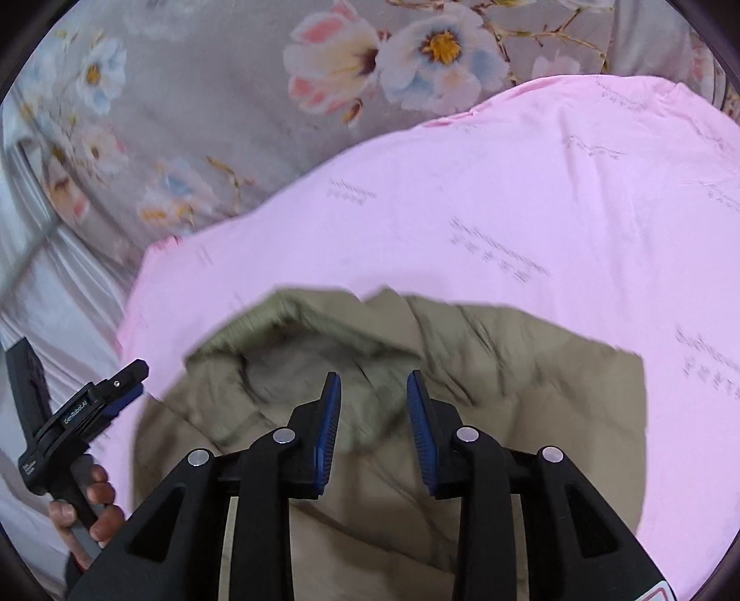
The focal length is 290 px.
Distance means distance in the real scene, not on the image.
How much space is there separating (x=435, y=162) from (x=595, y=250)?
23.3cm

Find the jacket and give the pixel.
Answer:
(532,393)

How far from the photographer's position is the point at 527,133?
11.45 inches

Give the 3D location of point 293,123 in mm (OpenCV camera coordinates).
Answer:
(-138, -332, 414)

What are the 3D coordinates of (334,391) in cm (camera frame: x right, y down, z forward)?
(-1.4, 3.1, 10.5)

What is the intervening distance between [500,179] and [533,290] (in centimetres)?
15.0

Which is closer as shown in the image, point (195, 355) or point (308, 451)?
point (308, 451)

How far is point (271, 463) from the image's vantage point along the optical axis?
6.4cm

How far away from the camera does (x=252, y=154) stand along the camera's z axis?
0.458 m

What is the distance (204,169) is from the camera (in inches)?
18.32

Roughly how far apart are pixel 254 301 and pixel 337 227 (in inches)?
5.76

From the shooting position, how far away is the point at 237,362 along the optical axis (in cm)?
23.7

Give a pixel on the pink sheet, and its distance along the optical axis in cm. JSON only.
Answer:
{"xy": [509, 185], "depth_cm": 24.9}

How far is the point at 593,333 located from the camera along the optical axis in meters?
0.139

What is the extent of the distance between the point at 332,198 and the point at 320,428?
37.0 cm

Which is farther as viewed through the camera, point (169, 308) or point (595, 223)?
point (169, 308)

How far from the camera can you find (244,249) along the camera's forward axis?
1.534 ft

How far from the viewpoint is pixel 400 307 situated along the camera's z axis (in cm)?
18.9

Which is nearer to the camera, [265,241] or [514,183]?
[514,183]
